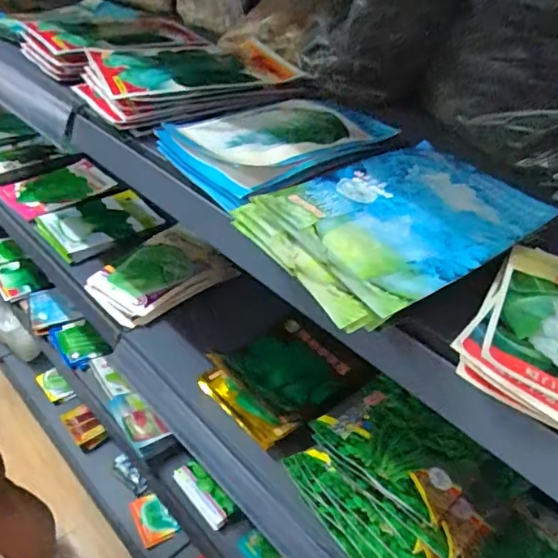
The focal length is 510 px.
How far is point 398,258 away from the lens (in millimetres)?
298

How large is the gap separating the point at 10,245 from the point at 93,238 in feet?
2.154

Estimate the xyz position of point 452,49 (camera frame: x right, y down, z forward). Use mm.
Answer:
(154, -203, 472)

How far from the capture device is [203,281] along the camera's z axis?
77.4cm

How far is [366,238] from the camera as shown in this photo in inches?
11.97

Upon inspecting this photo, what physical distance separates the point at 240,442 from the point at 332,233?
0.362 m

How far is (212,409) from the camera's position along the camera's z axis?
612 millimetres

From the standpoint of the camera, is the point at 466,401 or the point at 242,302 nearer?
the point at 466,401

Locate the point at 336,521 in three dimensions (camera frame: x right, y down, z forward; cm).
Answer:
(5.2, 22.2, 45.8)

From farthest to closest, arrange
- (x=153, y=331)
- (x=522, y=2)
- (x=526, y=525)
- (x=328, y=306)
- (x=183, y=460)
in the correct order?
(x=183, y=460), (x=153, y=331), (x=526, y=525), (x=522, y=2), (x=328, y=306)

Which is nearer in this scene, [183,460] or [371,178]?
[371,178]

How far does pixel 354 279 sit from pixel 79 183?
0.850 meters

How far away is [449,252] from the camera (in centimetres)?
31.4

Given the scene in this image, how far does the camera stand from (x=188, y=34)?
651mm

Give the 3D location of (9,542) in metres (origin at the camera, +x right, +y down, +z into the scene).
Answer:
(-0.523, 0.511, 0.949)

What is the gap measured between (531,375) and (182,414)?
1.511 feet

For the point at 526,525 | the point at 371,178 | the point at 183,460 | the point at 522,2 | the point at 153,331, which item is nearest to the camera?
the point at 371,178

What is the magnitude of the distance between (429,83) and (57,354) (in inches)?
37.91

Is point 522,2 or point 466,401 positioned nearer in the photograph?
point 466,401

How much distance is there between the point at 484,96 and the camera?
0.452m

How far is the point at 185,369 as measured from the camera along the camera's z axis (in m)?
0.645

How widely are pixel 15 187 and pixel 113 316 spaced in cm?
41.7

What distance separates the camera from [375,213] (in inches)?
13.09
